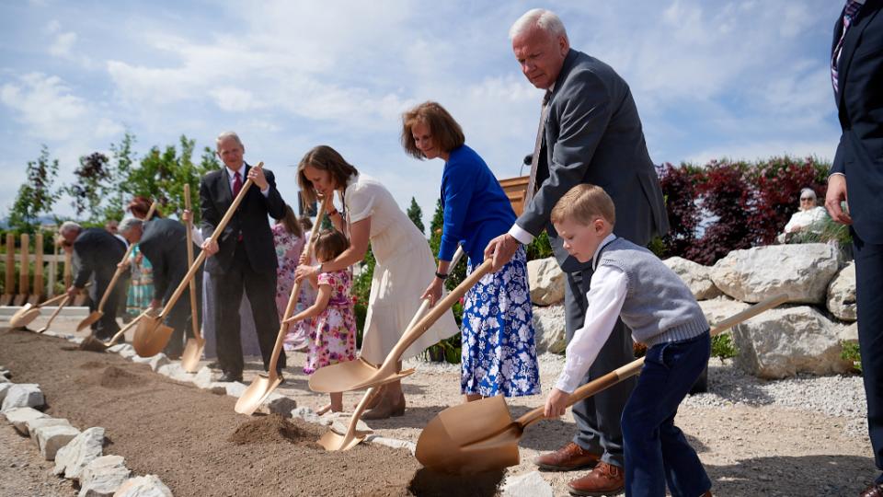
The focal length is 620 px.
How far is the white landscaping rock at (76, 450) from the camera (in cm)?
304.7
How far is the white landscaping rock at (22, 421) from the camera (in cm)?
389.6
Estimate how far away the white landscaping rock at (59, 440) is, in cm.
331.6
